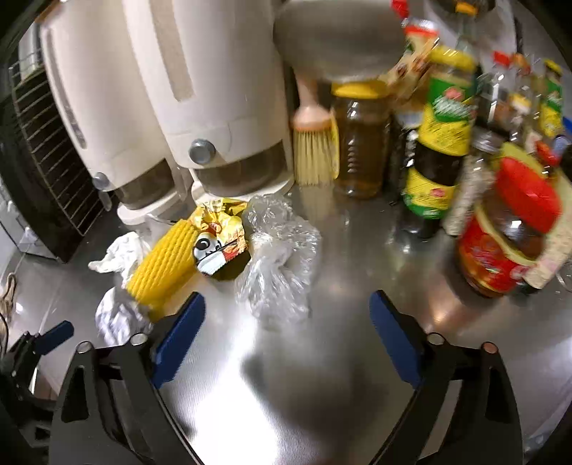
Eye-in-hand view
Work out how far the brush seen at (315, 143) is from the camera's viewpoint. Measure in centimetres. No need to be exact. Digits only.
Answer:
24
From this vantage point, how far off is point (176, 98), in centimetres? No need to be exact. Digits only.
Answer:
15
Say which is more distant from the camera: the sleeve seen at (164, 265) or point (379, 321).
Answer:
sleeve seen at (164, 265)
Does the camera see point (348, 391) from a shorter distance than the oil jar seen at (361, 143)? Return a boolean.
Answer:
true
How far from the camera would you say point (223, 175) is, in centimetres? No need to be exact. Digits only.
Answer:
24
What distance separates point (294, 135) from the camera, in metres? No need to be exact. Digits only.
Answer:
0.25
